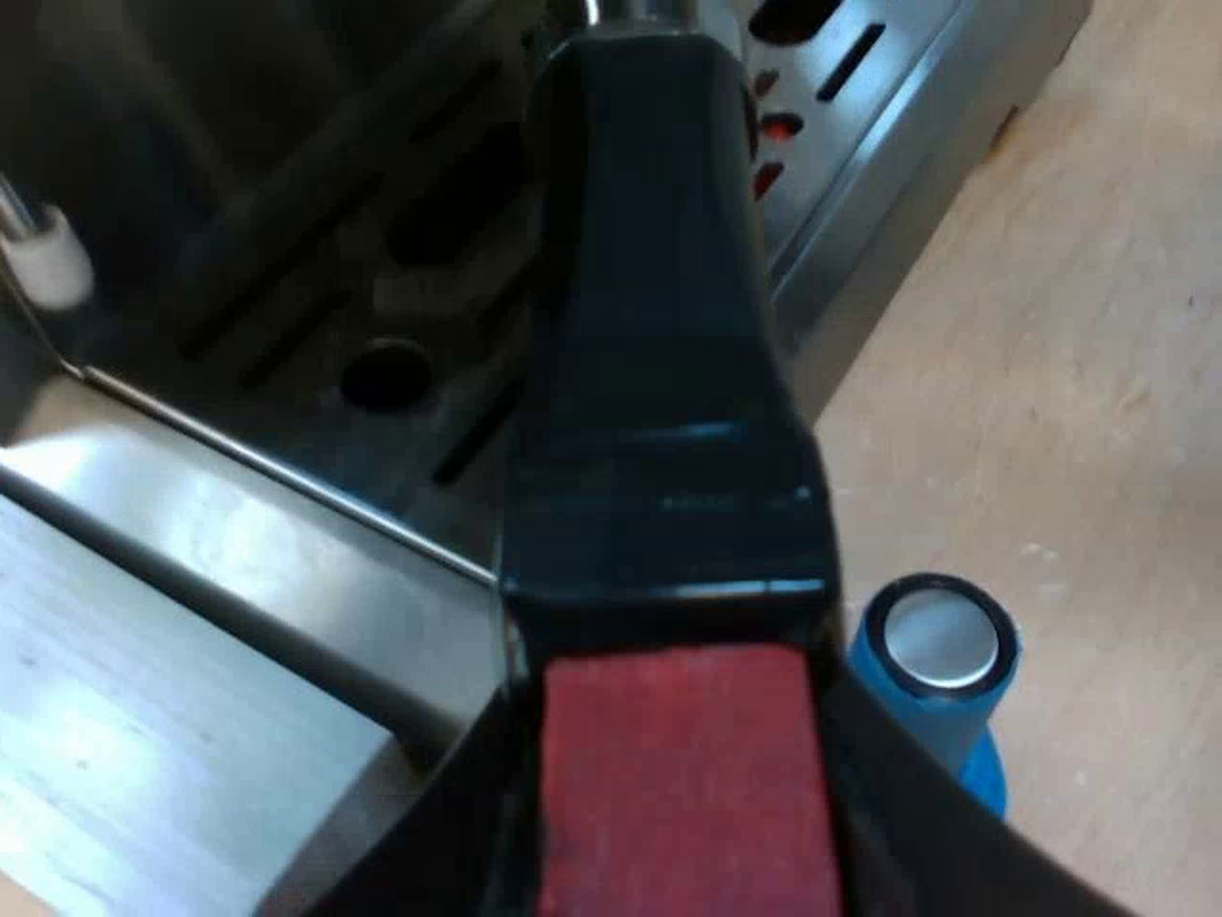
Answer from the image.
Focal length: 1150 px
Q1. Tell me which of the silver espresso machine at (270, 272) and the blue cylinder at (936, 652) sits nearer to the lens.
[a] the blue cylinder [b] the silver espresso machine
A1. [a]

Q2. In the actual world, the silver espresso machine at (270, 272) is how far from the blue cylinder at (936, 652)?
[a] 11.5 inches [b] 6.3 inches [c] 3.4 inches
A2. [b]

